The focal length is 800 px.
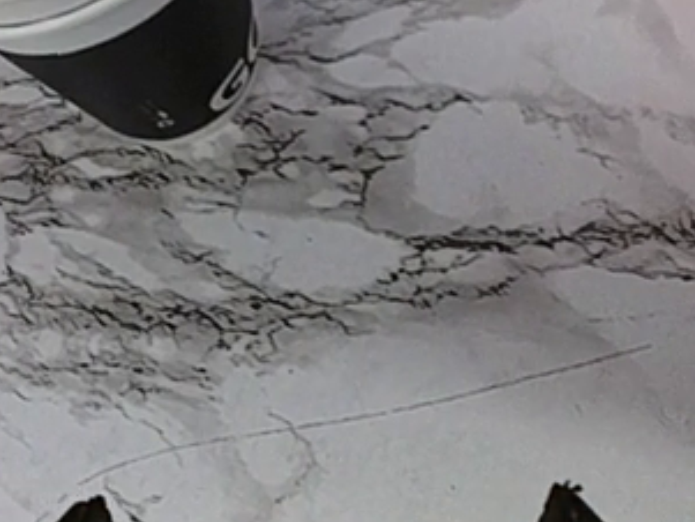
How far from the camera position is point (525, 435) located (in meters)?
0.237

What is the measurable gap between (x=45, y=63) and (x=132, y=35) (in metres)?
0.024

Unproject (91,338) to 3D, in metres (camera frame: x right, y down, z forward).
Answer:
(-0.085, 0.027, 0.258)

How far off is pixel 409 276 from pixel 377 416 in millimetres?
45

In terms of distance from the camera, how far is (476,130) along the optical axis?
25.8 centimetres

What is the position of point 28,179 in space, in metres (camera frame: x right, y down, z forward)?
(-0.115, -0.028, 0.272)

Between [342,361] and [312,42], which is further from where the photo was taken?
[312,42]

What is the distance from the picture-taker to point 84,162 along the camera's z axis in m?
0.271

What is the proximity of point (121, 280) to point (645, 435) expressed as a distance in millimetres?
176

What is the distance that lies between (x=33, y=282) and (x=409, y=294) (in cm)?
12.9

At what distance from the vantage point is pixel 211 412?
9.82 inches

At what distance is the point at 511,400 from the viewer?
0.240 m

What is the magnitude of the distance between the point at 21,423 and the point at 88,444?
2.6 centimetres

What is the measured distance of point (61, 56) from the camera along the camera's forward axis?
175mm

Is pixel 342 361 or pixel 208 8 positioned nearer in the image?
pixel 208 8

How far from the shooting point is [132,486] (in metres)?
0.247

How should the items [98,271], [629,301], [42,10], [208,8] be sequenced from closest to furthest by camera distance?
1. [42,10]
2. [208,8]
3. [629,301]
4. [98,271]

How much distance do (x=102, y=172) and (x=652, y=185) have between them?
0.187m

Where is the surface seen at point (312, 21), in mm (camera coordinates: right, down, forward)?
(-12, -84, 272)

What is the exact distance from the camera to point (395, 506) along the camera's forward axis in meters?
0.237

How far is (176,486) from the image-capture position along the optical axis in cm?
24.5

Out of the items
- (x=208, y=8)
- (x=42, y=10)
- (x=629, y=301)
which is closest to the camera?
(x=42, y=10)

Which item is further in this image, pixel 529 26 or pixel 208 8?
pixel 529 26
